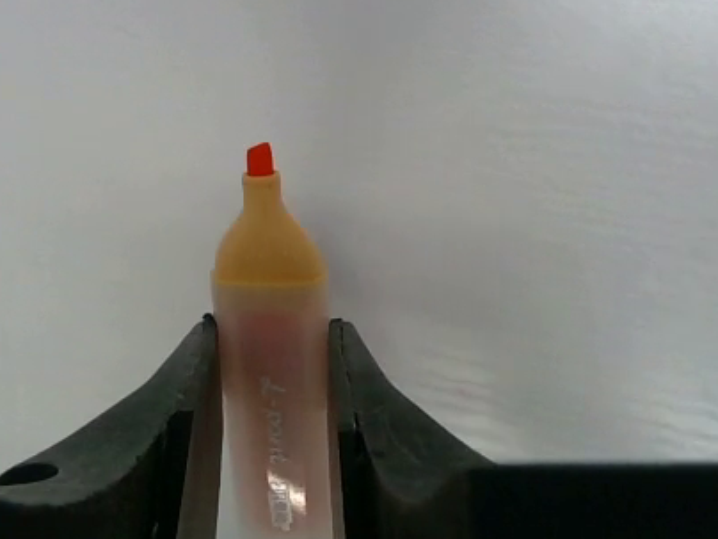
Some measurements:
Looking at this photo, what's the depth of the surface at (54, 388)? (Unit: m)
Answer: 0.215 meters
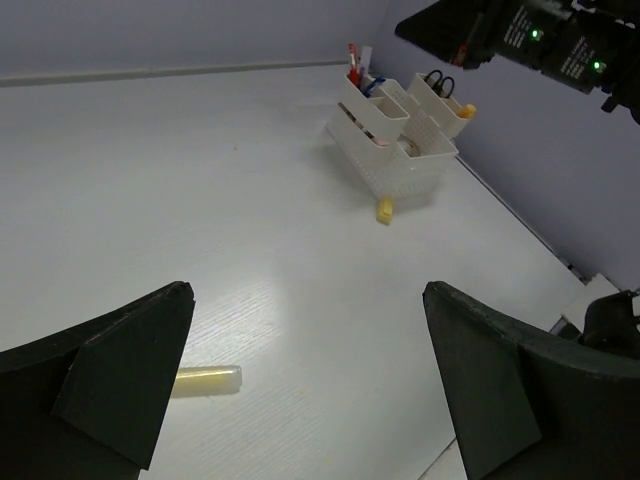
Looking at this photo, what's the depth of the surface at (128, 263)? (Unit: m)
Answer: 0.437 meters
